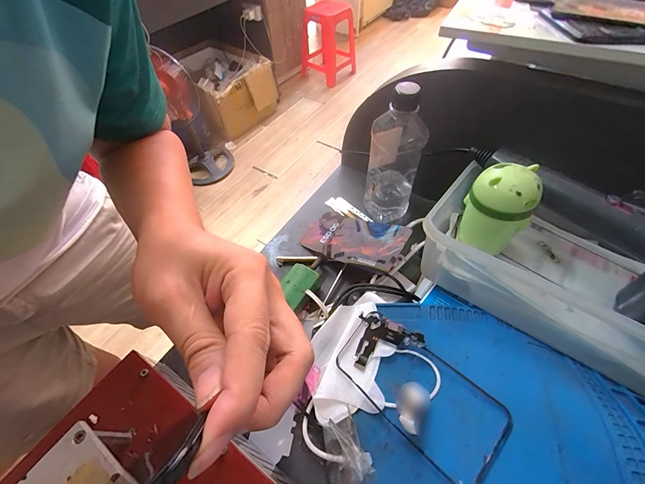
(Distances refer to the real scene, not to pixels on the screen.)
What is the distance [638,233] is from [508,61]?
22.6 cm

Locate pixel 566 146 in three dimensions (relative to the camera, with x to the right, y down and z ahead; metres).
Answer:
(0.295, -0.116, 0.349)

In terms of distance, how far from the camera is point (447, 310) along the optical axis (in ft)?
0.98

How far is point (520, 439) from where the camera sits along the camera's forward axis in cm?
22.2

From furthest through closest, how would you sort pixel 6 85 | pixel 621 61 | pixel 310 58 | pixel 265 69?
pixel 310 58 → pixel 265 69 → pixel 621 61 → pixel 6 85

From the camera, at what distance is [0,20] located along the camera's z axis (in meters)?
0.17

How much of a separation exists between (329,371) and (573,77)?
0.40m

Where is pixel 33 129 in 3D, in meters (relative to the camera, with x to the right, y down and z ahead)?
(-0.205, -0.080, 0.205)

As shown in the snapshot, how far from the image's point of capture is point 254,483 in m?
0.21

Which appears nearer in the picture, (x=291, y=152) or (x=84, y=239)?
(x=84, y=239)

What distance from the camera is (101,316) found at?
499 mm

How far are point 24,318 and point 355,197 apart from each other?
1.600ft

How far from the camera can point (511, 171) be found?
9.77 inches

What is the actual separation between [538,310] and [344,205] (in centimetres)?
29.0

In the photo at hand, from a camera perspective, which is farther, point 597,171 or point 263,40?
point 263,40

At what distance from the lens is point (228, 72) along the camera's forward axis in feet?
6.16

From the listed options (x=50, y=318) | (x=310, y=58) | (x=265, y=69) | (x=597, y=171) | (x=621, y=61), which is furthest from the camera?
(x=310, y=58)

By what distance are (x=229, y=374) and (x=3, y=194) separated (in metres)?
0.23

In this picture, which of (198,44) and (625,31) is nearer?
(625,31)

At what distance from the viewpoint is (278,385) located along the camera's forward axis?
0.491 feet

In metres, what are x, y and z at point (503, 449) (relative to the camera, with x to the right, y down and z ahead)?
(0.140, 0.160, 0.223)

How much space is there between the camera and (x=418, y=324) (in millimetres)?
301

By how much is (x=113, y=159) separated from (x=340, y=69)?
100.83 inches
